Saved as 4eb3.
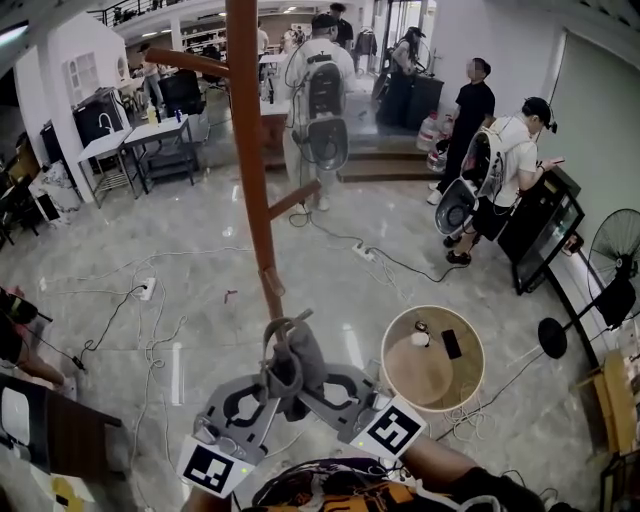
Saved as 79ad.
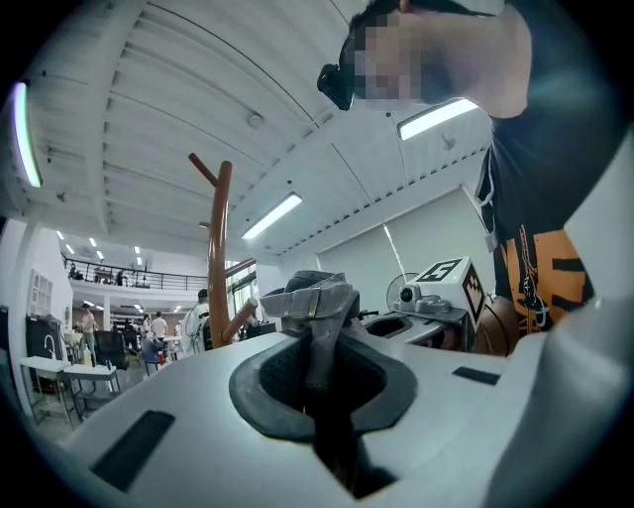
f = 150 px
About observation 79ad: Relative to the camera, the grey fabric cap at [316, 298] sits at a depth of 0.10 m.
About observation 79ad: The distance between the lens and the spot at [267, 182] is 1.80 m.
